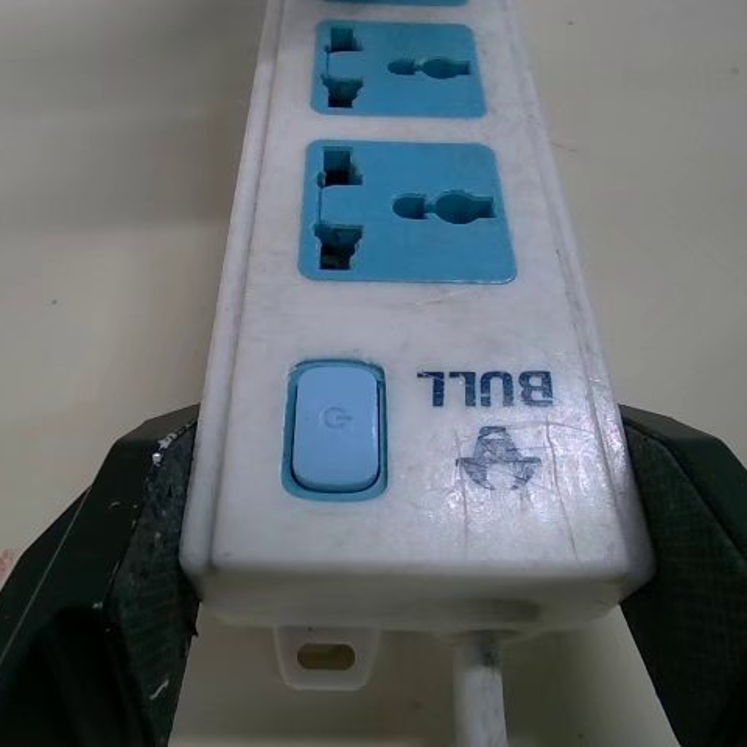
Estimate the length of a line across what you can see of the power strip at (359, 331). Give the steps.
Physical size ≈ 5.7 cm
Edge pixels: (209, 369), (580, 276)
Size in the image = sqrt((580 - 209)^2 + (369 - 276)^2) = 382 px
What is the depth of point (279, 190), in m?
0.10
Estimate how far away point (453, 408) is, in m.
0.08
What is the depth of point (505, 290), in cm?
9.2
